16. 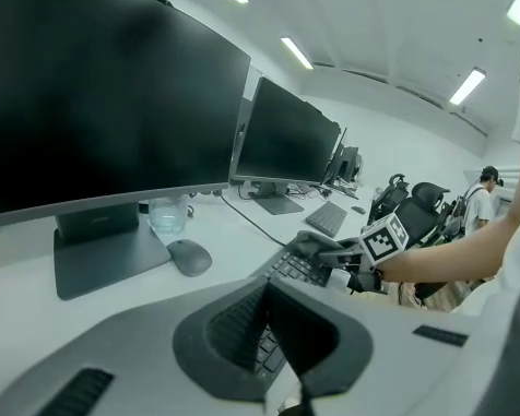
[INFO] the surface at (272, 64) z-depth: 304.3 cm
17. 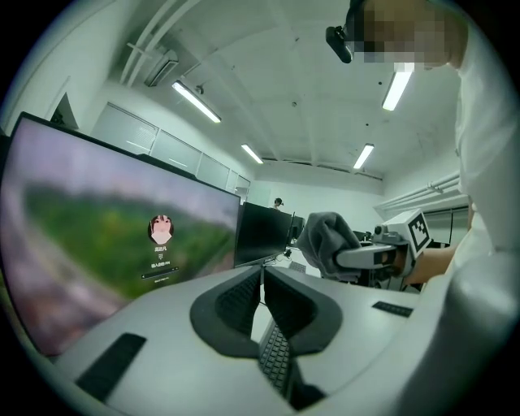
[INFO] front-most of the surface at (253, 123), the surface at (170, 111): the surface at (170, 111)
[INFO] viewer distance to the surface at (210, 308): 4.7 cm
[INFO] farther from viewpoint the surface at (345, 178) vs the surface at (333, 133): the surface at (345, 178)
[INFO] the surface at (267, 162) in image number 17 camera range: 508.1 cm
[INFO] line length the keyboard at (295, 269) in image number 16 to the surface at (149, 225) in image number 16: 35.8 cm
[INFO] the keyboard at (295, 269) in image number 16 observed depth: 35.8 cm
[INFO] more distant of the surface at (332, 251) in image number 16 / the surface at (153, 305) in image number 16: the surface at (332, 251) in image number 16
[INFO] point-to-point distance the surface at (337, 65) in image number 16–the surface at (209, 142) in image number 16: 502.5 cm
